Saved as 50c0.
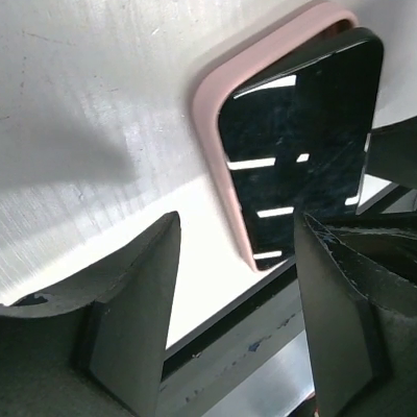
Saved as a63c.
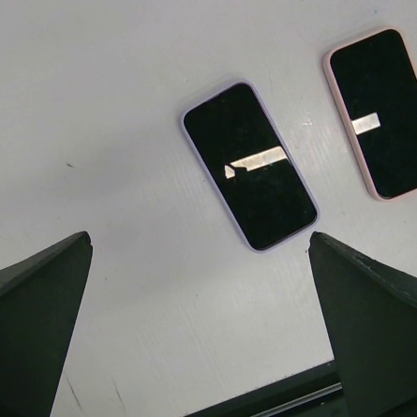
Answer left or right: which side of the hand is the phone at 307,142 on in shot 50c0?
right
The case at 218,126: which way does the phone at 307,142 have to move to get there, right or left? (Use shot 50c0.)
left
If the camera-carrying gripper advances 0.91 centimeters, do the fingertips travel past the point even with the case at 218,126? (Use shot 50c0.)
No.
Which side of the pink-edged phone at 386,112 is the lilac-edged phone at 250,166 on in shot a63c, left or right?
left
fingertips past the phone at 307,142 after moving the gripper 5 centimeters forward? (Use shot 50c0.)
Yes.
